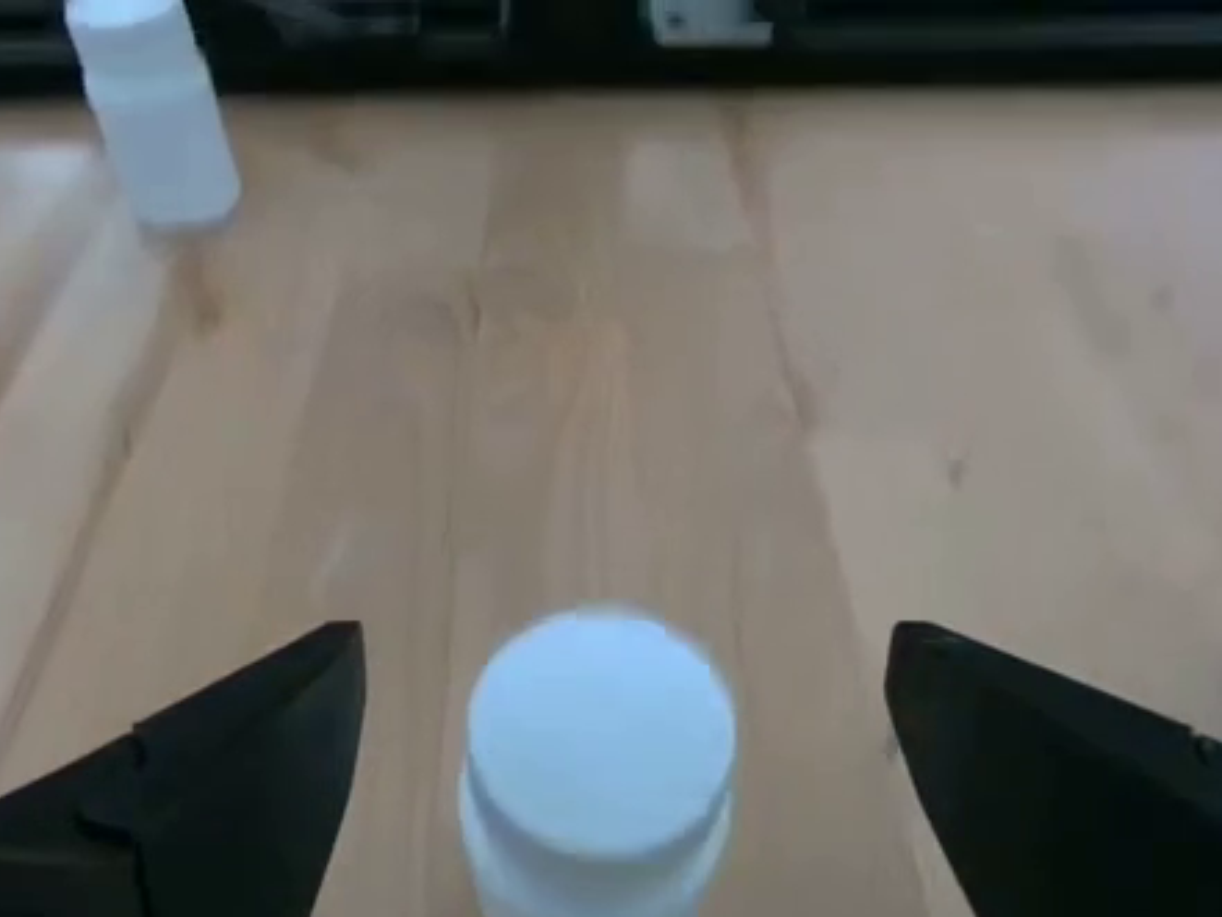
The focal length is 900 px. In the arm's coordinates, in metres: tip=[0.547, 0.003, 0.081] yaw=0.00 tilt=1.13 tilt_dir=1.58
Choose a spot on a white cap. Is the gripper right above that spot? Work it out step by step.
White cap: pixel (602, 710)
Where the gripper would land: (618, 706)
Error right in the image ≈ -0.002 m
Error up in the image ≈ -0.001 m
Image right, in the arm's axes = (cos(yaw), sin(yaw)) = (cos(0.00), sin(0.00)) = (1.000, 0.000)
Image up, in the arm's axes = (-sin(yaw), cos(yaw)) = (0.000, 1.000)
Move = error right * image right + error up * image up = -0.002 * (1.000, 0.000) + (-0.001) * (0.000, 1.000) = (-0.002, -0.001) m
New position = tip + move = (0.547, 0.003) + (-0.002, -0.001) = (0.545, 0.002) m
Length of the move = sqrt((-0.002)^2 + (-0.001)^2) = 0.002 m
Lined up (within 0.02 m)? 0.002 < 0.02, so yes
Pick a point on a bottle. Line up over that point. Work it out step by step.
Bottle: pixel (148, 81)
Where the gripper would land: (618, 706)
Error right in the image ≈ -0.134 m
Error up in the image ≈ 0.229 m
Image right, in the arm's axes = (cos(yaw), sin(yaw)) = (cos(0.00), sin(0.00)) = (1.000, 0.000)
Image up, in the arm's axes = (-sin(yaw), cos(yaw)) = (0.000, 1.000)
Move = error right * image right + error up * image up = -0.134 * (1.000, 0.000) + 0.229 * (0.000, 1.000) = (-0.134, 0.229) m
New position = tip + move = (0.547, 0.003) + (-0.134, 0.229) = (0.413, 0.232) m
Length of the move = sqrt((-0.134)^2 + 0.229^2) = 0.265 m
Already lined up (within 0.02 m)? 0.265 >= 0.02, so no
